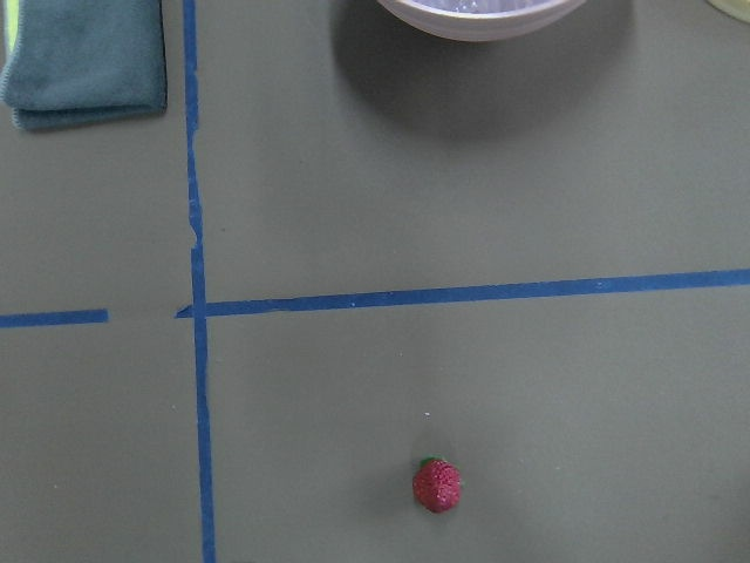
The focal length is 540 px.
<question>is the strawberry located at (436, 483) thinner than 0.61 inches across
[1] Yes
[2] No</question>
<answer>2</answer>
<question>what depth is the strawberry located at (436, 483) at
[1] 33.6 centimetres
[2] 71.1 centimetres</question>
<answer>1</answer>
